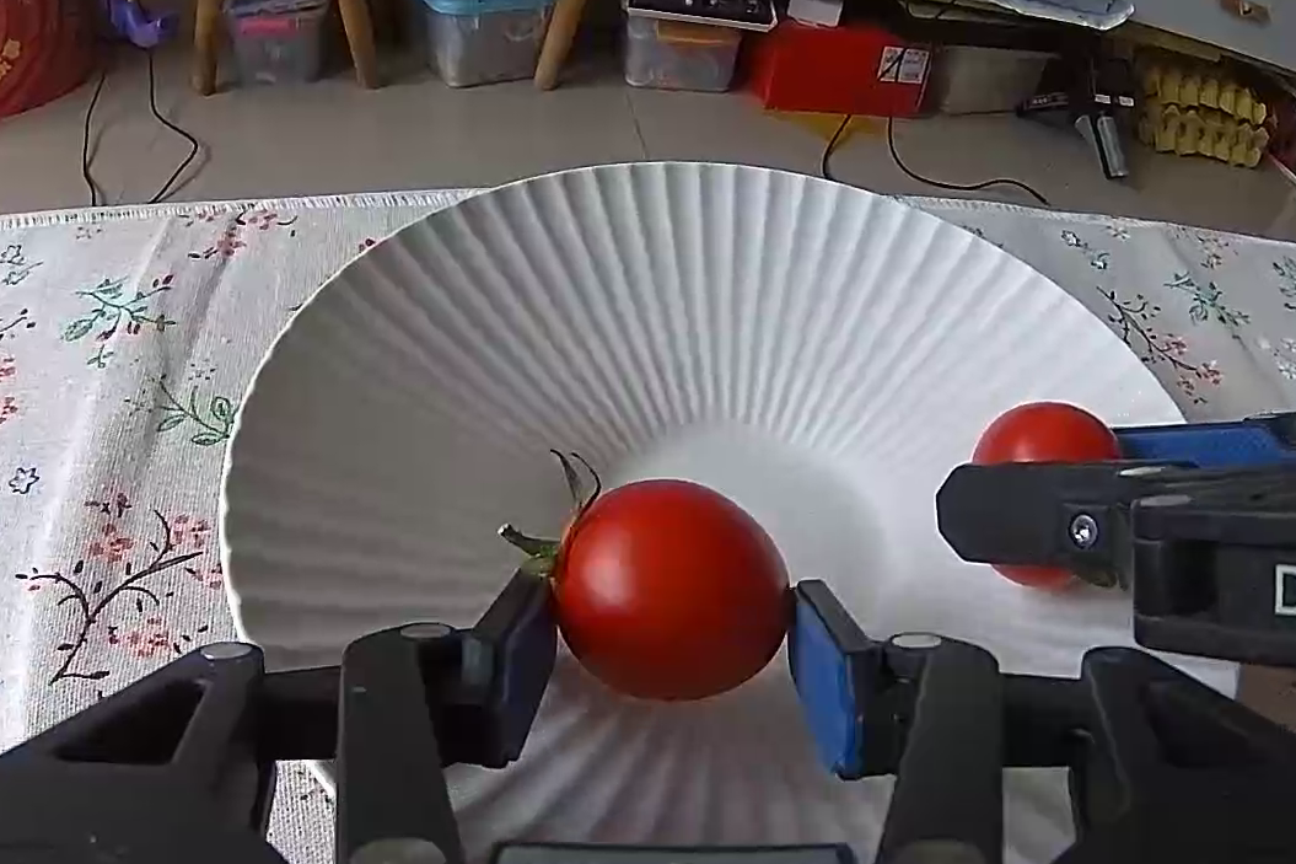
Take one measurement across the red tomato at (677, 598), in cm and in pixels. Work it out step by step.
Real span ~ 3.8 cm
Opposite edges: (567, 524), (769, 661)
Span in pixels = sqrt((769 - 567)**2 + (661 - 524)**2) = 244 px
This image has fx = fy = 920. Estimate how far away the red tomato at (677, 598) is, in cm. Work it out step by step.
Distance from the camera = focal length * real span / span in pixels = 920 * 3.8 / 244 = 14.3 cm
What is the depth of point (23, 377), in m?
0.212
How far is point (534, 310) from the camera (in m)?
0.221
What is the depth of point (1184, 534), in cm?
9.1
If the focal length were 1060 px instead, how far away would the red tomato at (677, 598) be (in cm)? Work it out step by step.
Distance from the camera = focal length * real span / span in pixels = 1060 * 3.8 / 244 = 16.5 cm
